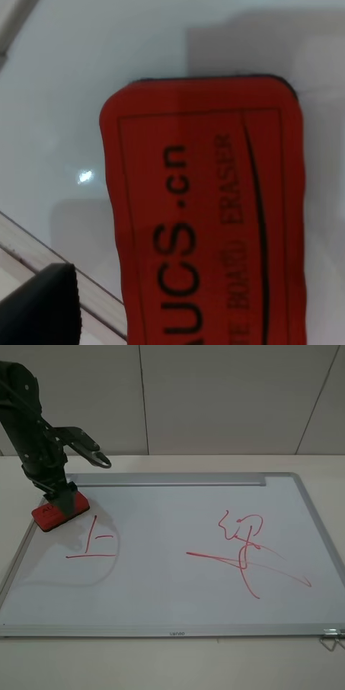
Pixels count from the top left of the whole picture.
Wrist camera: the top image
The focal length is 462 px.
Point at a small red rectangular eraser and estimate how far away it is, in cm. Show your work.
Location: (202, 200)
Endpoints: (113, 216), (303, 209)
Span in pixels = √((303 − 113)² + (216 − 209)²) = 190 px
True span ≈ 5.5 cm
Distance = focal length × true span / span in pixels = 462 × 5.5 / 190 = 13.4 cm
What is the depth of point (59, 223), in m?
0.16
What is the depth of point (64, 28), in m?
0.14
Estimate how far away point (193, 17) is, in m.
0.14
